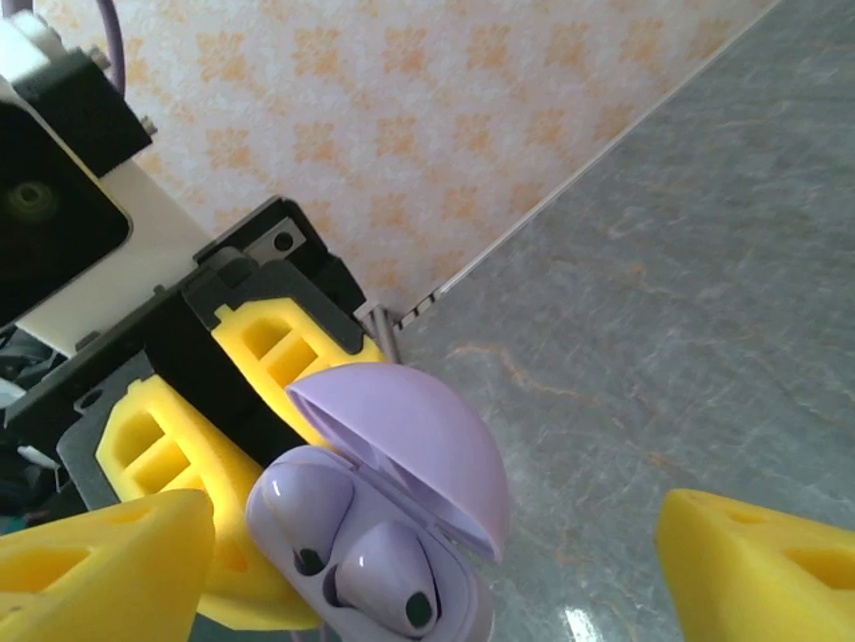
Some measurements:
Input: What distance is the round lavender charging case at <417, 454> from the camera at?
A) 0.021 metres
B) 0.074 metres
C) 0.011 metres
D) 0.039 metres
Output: B) 0.074 metres
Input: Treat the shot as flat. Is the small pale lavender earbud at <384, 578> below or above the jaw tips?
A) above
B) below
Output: B) below
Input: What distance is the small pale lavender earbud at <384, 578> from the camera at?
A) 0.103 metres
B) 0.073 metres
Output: B) 0.073 metres
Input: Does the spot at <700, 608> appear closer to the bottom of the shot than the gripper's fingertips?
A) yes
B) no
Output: A) yes
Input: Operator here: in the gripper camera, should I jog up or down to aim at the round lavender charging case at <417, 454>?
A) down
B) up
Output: B) up
